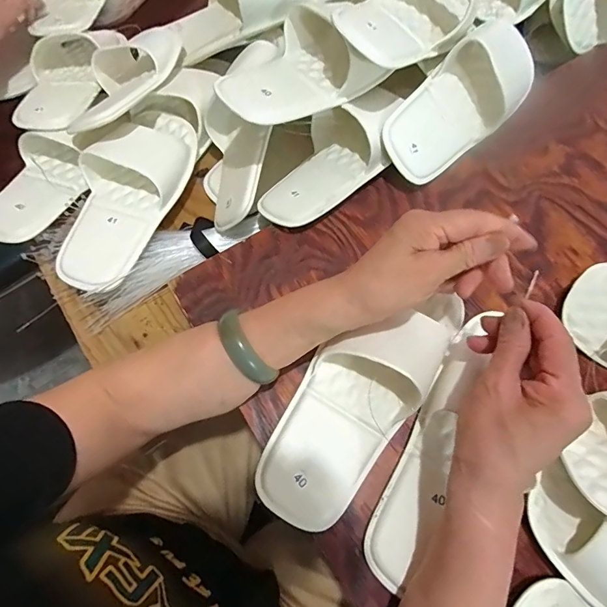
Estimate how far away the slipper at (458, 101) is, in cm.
43.4
